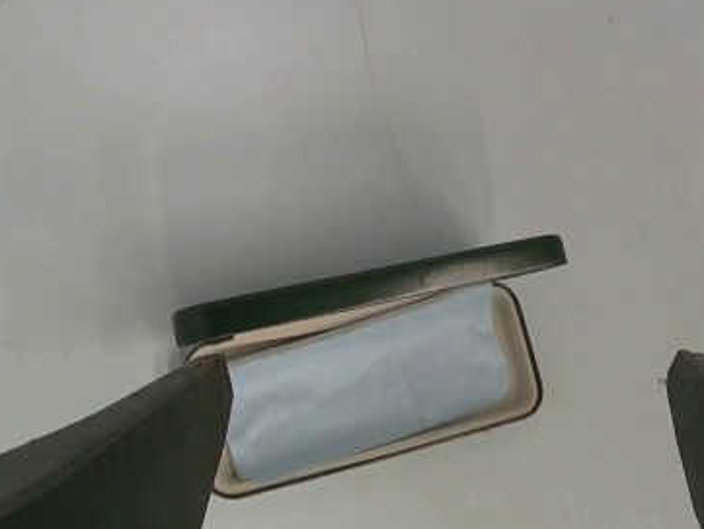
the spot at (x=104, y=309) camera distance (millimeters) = 356
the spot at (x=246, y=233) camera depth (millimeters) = 376
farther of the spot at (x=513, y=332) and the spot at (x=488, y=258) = spot at (x=513, y=332)
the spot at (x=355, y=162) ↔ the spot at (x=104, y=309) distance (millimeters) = 138
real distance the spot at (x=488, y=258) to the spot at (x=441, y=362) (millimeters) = 87
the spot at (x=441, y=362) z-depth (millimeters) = 372
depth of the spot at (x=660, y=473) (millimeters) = 385
